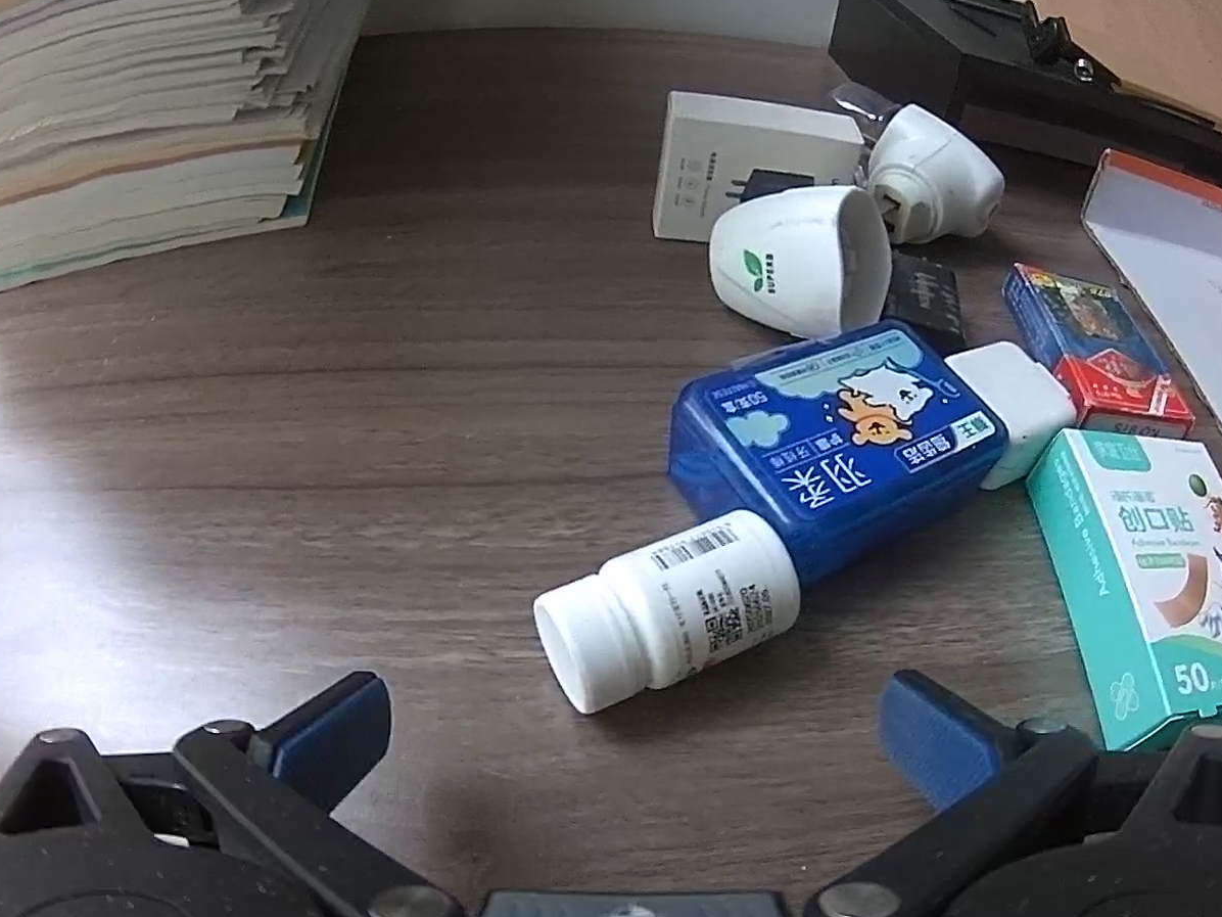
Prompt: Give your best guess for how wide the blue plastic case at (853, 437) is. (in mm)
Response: 62 millimeters wide.

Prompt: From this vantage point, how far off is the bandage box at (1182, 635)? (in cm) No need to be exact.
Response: Somewhere near 17 centimeters.

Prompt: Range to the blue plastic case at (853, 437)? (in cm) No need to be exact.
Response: The camera is 20 centimeters from the blue plastic case at (853, 437).

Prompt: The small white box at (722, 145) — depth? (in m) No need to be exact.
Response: The depth is 0.26 meters.

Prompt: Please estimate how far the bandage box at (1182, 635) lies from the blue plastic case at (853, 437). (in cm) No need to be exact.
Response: About 11 centimeters.

